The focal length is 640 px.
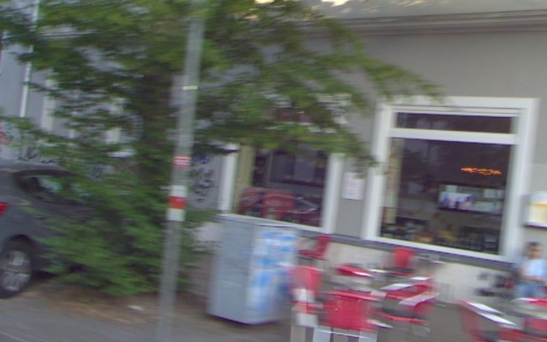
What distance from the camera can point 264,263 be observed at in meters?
6.70

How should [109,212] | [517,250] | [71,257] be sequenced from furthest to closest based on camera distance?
1. [517,250]
2. [109,212]
3. [71,257]

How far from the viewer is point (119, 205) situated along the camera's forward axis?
704 centimetres

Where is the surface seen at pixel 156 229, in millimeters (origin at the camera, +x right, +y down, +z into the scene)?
(-1259, 625, 7187)

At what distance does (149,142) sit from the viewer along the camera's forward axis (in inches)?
303

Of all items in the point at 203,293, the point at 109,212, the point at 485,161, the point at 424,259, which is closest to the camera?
the point at 109,212

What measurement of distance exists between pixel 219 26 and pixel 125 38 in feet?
3.25

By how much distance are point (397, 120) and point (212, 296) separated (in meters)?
5.13

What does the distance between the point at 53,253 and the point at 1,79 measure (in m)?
13.1

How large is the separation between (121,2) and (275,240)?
2.73 metres

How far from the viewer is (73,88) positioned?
6.84m

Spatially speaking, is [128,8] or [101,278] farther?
[101,278]

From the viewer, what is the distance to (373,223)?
11218 millimetres

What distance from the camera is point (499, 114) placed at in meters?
10.0

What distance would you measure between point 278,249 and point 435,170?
10.5 metres

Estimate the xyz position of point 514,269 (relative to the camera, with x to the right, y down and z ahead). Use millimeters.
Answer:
(3620, 1419, 9235)

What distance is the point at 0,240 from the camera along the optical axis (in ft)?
23.8

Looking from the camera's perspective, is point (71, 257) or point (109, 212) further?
point (109, 212)

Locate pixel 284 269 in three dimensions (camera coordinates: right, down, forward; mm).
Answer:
(131, 1036, 6991)

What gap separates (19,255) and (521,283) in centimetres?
671

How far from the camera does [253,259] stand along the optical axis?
663 cm

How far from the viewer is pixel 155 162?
7.46 m
